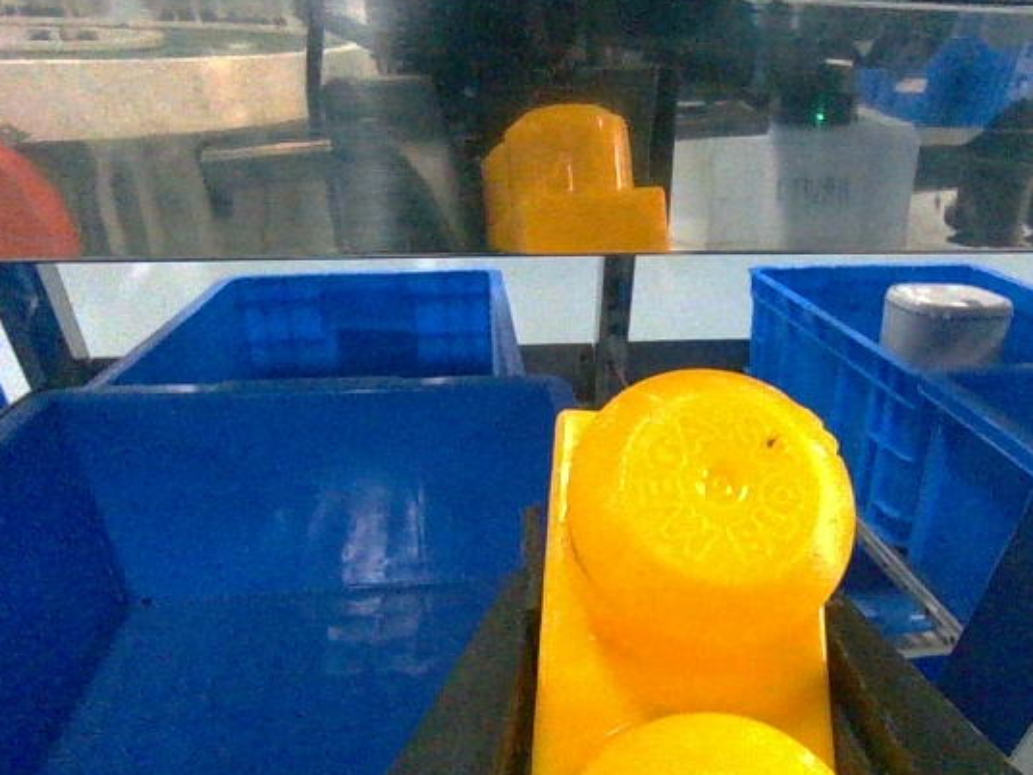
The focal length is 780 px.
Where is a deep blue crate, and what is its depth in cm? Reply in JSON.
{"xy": [421, 322], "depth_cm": 97.0}
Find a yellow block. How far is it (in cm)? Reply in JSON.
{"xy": [702, 509], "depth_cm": 6.9}
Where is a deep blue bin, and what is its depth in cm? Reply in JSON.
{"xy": [818, 351], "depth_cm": 83.1}
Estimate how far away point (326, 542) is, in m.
0.581
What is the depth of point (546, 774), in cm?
7.2
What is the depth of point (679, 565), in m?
0.067
